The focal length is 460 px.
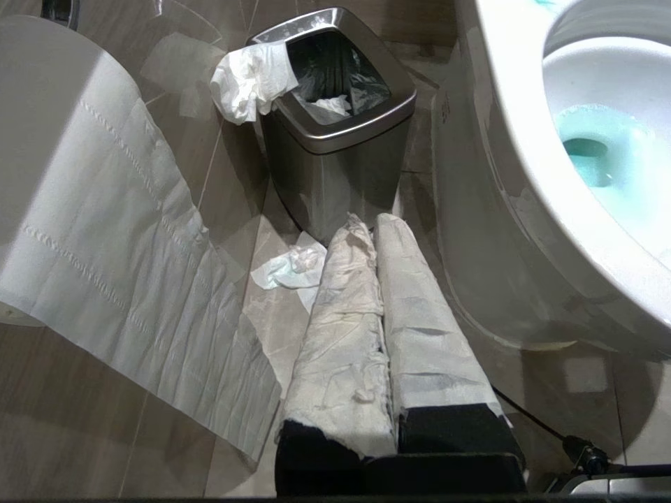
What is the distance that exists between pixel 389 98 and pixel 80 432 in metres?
0.487

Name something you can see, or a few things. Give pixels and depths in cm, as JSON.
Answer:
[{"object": "toilet-paper roll", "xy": [19, 138], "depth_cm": 15.4}, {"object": "bowl", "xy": [509, 138], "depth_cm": 40.5}]

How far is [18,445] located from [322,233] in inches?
20.98

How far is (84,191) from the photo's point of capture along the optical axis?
6.69 inches

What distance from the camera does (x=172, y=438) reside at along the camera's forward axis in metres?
0.498

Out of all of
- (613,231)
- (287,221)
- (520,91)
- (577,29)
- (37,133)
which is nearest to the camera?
(37,133)

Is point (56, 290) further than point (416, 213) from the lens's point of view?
No

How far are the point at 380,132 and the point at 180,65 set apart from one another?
246 mm

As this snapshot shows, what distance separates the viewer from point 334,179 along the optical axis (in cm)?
63.8

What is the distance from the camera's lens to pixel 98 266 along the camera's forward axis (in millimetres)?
181

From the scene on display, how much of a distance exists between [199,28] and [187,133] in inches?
4.69

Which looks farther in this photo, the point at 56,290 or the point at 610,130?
the point at 610,130

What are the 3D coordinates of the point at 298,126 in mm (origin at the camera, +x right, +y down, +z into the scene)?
(-45, -153, 563)

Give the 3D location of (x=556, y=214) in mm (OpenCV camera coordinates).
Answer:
(171, -28, 360)

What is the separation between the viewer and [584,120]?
0.593m

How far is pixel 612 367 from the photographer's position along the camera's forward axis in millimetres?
774

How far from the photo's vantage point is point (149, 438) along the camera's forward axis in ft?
1.456

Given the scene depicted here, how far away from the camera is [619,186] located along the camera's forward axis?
0.601 m
